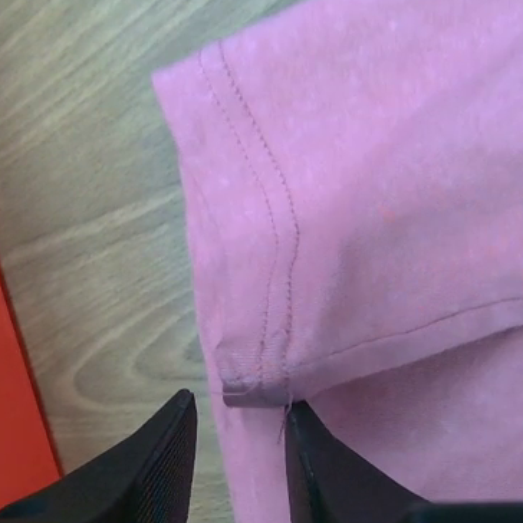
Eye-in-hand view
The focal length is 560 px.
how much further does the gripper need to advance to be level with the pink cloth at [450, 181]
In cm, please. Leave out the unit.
2.3
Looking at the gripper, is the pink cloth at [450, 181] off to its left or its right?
right
